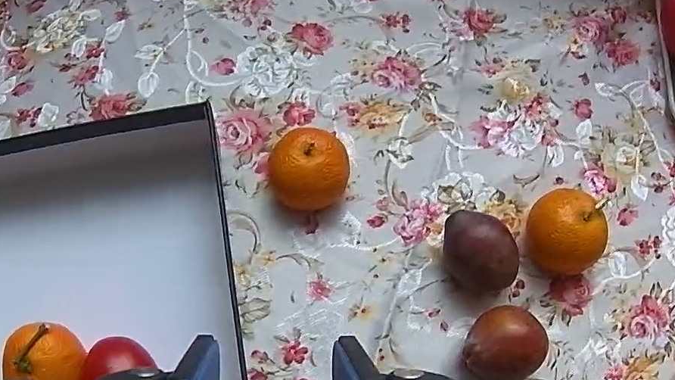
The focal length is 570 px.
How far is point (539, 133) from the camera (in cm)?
29.9
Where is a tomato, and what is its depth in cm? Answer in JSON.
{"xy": [113, 354], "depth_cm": 23.4}
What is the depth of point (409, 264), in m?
0.272
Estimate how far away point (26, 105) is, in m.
0.325
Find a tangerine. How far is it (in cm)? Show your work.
Position in the image: (307, 163)
Endpoints: (309, 127), (309, 211)
Size in the image = 211 − 127 = 84 px
Actual size ≈ 4.1 cm
Depth = focal length × actual size / size in the image = 570 × 4.1 / 84 = 27.8 cm
